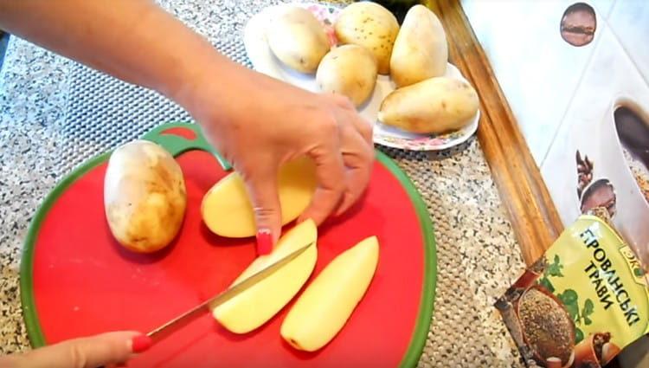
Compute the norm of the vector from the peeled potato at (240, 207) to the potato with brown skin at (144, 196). 8.0 centimeters
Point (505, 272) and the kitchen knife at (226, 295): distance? 24.5 centimeters
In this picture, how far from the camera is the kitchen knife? 77.1 centimeters
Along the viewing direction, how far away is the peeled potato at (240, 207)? 82.2 centimeters
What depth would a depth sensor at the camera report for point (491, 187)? 93.2 centimeters
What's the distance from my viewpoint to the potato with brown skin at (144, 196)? 78.5 centimeters
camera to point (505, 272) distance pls 86.3 centimeters
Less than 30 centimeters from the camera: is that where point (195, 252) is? No
